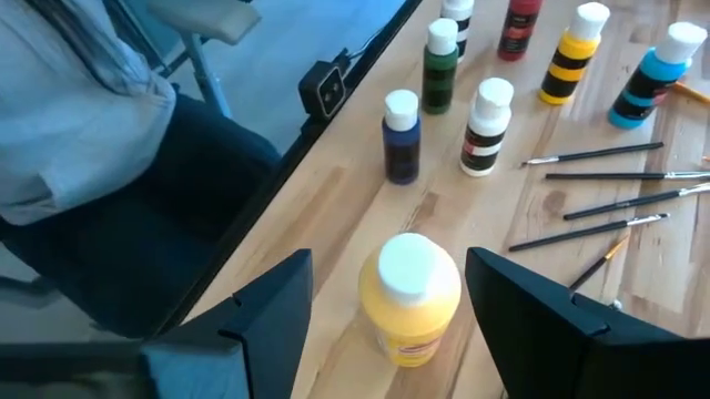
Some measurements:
When the white-capped bottle at column 492, row 114 is spotted after the white cap at column 686, row 37 during a straight side-to-side glance across the photo, toward which side, left or right, is the glance moving? Answer: left
With y pointing up, when moving the mouse from the white-capped bottle at column 492, row 114 to the yellow bottle at column 411, row 278, is the vertical offset negative or positive? Answer: negative
Which direction would be a mistaken instruction for sliding from the yellow bottle at column 411, row 278 over to the white cap at column 686, row 37 in this image, left or right? Answer: left
If this photo were flipped horizontally, which side would the white-capped bottle at column 492, row 114 be on, right or left? Answer: left
If the yellow bottle at column 411, row 278 and the white cap at column 686, row 37 swapped places, would the yellow bottle at column 411, row 278 end up farther from the camera than it is now? Answer: yes
A graduated filter darkens the photo progressively toward its bottom edge. Which of the white cap at column 686, row 37 or the white-capped bottle at column 492, row 114 gets darkened more? Answer: the white-capped bottle
